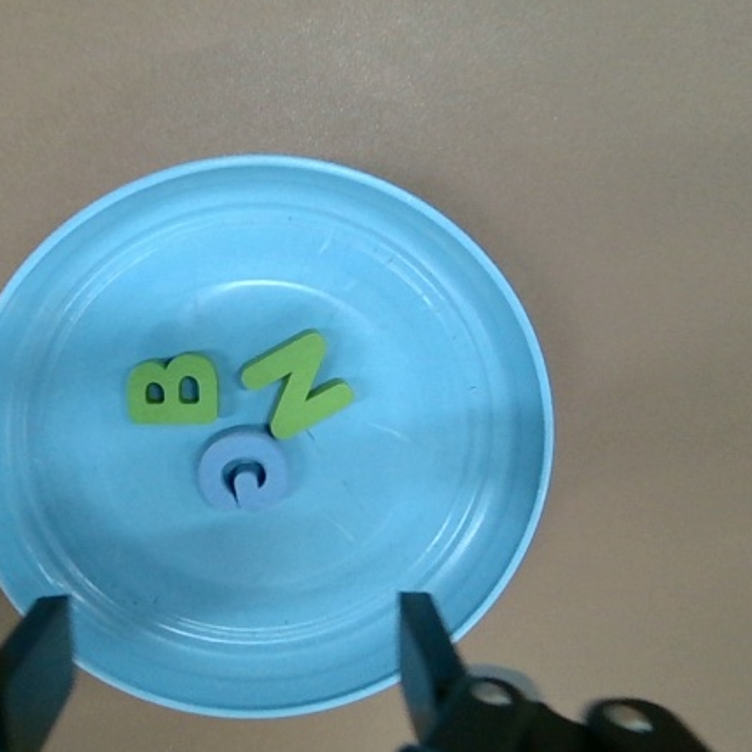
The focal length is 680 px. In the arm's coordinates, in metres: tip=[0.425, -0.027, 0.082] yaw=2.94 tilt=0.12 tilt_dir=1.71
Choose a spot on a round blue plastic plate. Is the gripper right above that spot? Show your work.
Round blue plastic plate: pixel (30, 473)
Spot straight below the gripper: (237, 489)
Offset right in the image ≈ -0.071 m
Offset up in the image ≈ 0.009 m
Image right, in the arm's axes = (cos(yaw), sin(yaw)) = (cos(2.94), sin(2.94)) = (-0.980, 0.200)
Image up, in the arm's axes = (-sin(yaw), cos(yaw)) = (-0.200, -0.980)
Move = offset right × image right + offset up × image up = -0.071 × (-0.980, 0.200) + 0.009 × (-0.200, -0.980) = (0.068, -0.023) m
New position = tip + move = (0.425, -0.027) + (0.068, -0.023) = (0.493, -0.050) m
Distance to move = √(0.068² + (-0.023)²) = 0.072 m
Lined up (within 0.02 m)? 0.072 ≥ 0.02, so no
